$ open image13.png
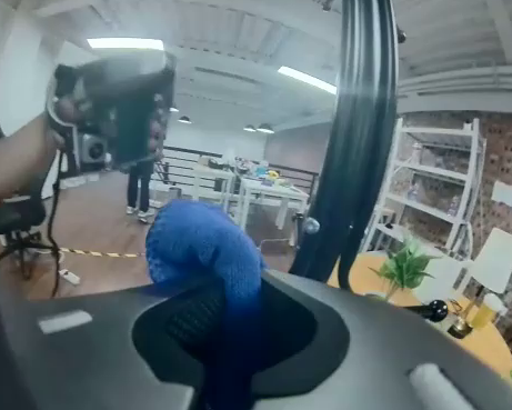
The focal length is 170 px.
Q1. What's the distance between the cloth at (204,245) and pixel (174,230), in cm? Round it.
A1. Roughly 2 centimeters.

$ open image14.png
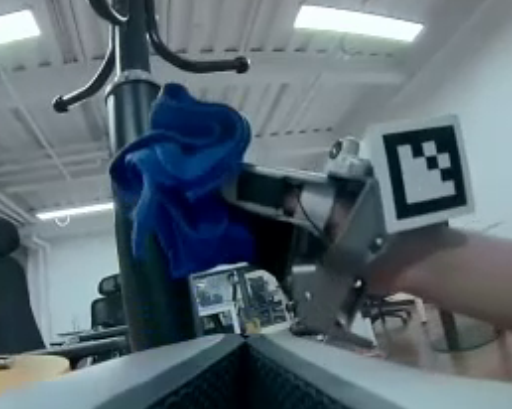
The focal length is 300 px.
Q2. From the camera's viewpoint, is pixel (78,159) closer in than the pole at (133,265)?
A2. No.

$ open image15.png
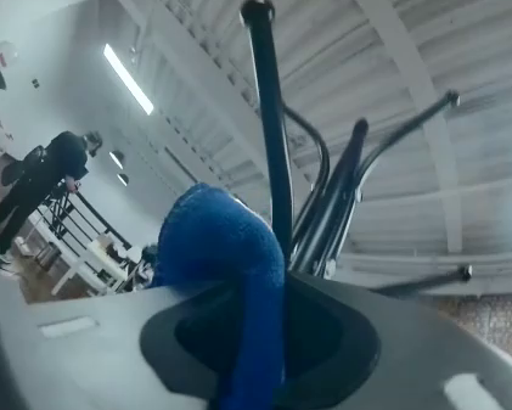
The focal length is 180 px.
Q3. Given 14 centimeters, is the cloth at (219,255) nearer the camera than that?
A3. Yes.

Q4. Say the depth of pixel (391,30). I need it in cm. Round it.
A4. Roughly 59 centimeters.

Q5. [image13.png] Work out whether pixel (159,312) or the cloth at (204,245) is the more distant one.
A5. The cloth at (204,245).

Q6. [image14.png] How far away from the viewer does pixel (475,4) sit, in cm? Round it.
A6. Roughly 222 centimeters.

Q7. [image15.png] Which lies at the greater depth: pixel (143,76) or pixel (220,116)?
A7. Pixel (143,76).

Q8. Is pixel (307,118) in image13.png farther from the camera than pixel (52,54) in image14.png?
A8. Yes.

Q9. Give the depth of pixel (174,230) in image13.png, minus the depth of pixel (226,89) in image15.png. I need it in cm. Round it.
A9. -166 centimeters.

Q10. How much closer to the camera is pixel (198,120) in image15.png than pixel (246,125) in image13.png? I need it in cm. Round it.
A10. 181 centimeters.

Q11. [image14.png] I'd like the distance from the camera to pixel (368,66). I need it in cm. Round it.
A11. Roughly 305 centimeters.

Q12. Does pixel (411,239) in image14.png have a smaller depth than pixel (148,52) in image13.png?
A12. No.

